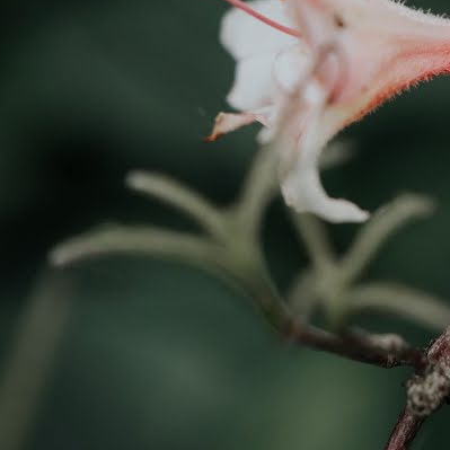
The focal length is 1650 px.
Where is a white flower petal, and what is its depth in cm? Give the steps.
Location: (309, 171)
Edge pixels: (307, 86), (324, 219)
Size in the image = √((324 - 307)² + (219 - 86)²) = 134 px
Actual size ≈ 1.2 cm
Depth = focal length · actual size / size in the image = 1650 · 1.2 / 134 = 14.8 cm
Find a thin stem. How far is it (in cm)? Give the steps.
Location: (358, 346)
Edge pixels: (283, 332), (424, 359)
Size in the image = √((424 - 283)² + (359 - 332)²) = 144 px
Actual size ≈ 1.2 cm
Depth = focal length · actual size / size in the image = 1650 · 1.2 / 144 = 13.8 cm
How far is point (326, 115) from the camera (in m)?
0.150
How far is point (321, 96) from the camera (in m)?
0.149
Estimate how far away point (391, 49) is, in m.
0.157
